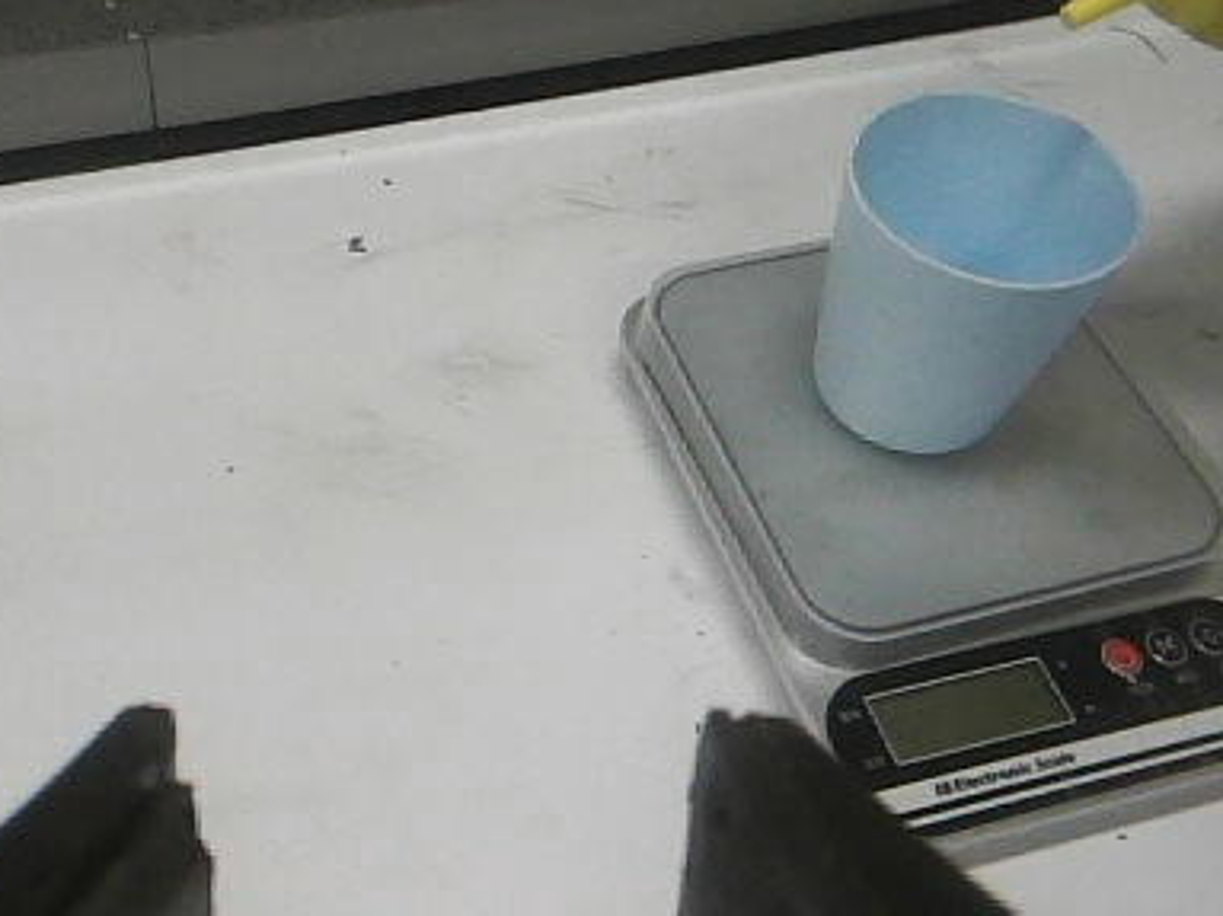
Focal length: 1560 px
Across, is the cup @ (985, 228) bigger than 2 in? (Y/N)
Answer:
Y
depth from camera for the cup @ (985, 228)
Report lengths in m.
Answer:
It's 0.450 m away.
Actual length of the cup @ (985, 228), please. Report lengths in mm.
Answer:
Estimated 99 mm.
